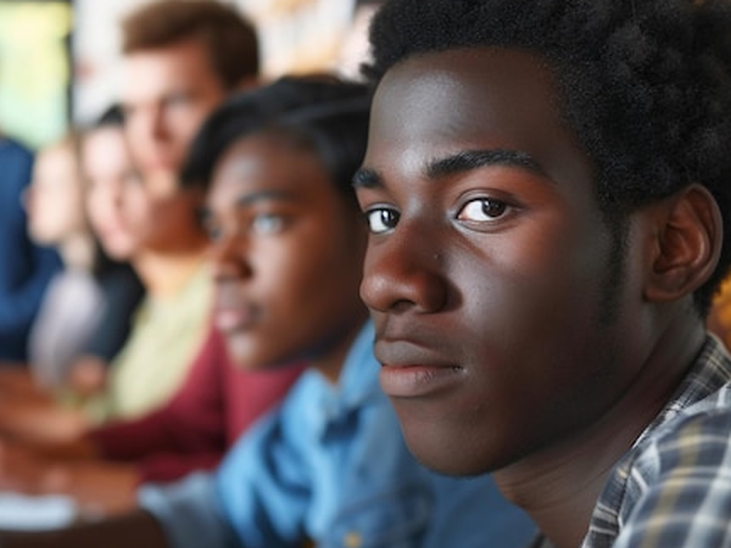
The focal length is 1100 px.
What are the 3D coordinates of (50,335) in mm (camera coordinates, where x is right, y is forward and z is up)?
(-903, 3127, -174)

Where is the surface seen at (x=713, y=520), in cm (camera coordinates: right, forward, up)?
(14, 44, -10)

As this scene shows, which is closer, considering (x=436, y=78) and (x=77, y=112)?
(x=436, y=78)

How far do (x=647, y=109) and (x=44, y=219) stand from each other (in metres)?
2.79

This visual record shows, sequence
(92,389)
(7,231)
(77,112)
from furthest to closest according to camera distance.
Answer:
(77,112) → (7,231) → (92,389)

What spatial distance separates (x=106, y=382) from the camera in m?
2.62

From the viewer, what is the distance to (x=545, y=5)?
0.63 m

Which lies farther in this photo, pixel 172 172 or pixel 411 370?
pixel 172 172

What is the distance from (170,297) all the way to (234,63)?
19.4 inches

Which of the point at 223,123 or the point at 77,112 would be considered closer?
the point at 223,123

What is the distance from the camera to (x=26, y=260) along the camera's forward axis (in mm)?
3635

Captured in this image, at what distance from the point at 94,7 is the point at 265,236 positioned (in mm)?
4330

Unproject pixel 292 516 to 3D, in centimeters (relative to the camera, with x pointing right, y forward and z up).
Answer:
(-9, 141, -31)

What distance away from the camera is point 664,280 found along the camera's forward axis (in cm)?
65

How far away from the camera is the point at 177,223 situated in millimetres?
2191

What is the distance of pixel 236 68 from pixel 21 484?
925mm

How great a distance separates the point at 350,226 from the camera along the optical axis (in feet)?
4.20

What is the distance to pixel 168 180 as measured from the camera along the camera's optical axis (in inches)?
87.0

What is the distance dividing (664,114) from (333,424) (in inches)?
26.9

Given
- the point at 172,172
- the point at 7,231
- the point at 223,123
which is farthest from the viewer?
the point at 7,231

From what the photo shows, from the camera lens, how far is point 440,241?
63cm

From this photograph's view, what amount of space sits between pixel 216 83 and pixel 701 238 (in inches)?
64.5

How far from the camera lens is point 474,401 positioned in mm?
623
